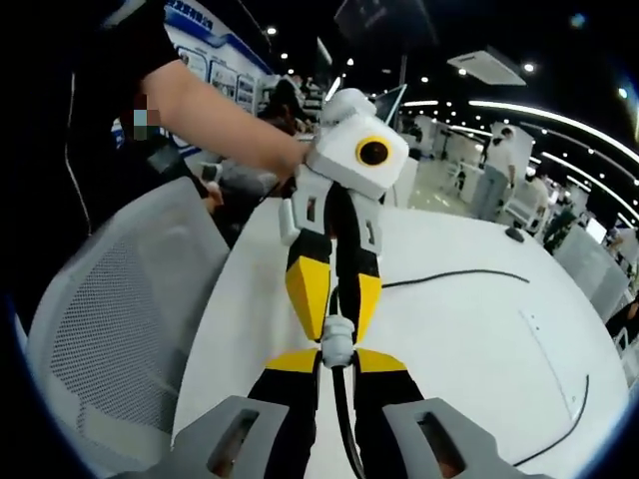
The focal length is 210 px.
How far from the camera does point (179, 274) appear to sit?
0.248m

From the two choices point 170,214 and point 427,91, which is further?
point 427,91

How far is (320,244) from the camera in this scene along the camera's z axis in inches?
5.55

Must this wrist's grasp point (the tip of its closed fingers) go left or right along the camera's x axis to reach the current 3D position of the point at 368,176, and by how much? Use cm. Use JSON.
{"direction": "right", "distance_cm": 3.1}

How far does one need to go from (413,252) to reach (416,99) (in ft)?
19.689

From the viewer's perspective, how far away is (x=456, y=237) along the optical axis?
0.525 meters

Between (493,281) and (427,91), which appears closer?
(493,281)

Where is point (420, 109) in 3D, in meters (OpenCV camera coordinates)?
(2.548, -3.769, 4.449)

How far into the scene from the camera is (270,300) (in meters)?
0.288

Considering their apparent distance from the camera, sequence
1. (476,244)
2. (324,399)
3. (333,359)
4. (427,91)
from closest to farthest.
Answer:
(333,359), (324,399), (476,244), (427,91)

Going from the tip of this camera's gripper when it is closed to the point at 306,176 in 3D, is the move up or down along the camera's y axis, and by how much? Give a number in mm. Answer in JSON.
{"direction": "up", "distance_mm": 121}

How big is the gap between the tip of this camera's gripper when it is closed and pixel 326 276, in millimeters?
44

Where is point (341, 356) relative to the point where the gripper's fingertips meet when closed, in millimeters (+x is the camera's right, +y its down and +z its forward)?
(4, -3, -22)

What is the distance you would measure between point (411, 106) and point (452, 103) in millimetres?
1188

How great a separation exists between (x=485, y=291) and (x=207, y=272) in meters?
0.524

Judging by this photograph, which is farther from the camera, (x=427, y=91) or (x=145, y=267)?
(x=427, y=91)

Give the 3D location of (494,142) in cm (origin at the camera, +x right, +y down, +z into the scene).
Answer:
(269.1, -169.7, 228.0)

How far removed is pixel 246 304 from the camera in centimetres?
27.5

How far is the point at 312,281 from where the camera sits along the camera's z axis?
12.4 cm

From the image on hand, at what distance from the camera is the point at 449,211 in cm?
313.8

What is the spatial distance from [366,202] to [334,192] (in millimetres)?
31

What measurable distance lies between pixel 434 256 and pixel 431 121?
5.999 metres

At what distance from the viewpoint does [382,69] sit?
3.767 m

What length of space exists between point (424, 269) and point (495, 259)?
279 mm

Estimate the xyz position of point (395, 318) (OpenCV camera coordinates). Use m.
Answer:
(0.098, 0.102, 0.280)

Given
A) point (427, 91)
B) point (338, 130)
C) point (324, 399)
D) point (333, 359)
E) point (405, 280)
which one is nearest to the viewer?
point (333, 359)

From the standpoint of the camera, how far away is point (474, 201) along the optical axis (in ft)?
10.174
